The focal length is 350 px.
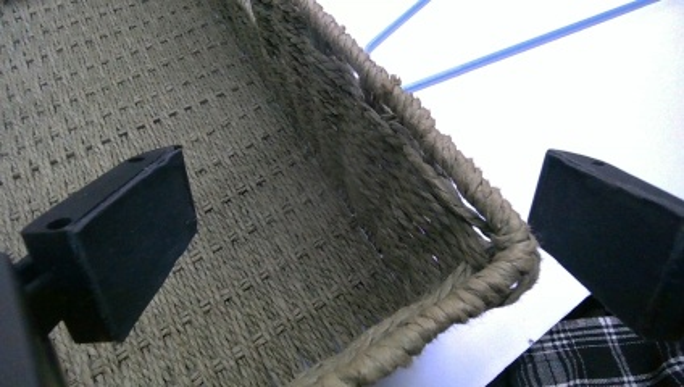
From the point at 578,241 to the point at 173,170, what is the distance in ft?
0.30

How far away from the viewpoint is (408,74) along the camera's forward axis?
26.0 cm

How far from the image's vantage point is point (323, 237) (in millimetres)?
197

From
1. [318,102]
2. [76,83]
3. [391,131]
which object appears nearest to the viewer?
[391,131]

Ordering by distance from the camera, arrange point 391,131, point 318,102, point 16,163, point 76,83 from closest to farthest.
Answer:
point 391,131, point 318,102, point 16,163, point 76,83

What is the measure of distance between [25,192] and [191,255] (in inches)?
4.32

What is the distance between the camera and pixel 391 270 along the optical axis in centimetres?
18.5

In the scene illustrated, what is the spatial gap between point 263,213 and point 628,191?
17.0 cm

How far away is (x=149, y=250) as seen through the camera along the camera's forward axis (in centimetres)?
7.2

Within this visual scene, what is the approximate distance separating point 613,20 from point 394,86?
0.34 m

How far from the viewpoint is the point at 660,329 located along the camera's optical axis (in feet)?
0.21

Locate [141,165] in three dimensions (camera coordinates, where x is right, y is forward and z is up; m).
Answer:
(-0.042, 0.073, 0.006)

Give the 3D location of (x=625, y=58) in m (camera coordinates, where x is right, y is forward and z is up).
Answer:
(0.231, 0.281, 0.109)

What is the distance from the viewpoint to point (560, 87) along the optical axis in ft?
0.86

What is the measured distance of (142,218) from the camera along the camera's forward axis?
0.226 feet

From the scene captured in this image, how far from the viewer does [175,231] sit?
0.265ft

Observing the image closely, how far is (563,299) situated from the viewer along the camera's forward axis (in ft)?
0.63

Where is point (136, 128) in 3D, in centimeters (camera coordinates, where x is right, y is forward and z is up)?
(-13.3, 22.7, 4.2)

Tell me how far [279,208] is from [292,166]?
2.9 centimetres

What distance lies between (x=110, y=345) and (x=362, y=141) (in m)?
0.16

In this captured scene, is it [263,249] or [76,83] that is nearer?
[263,249]

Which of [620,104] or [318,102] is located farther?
[620,104]
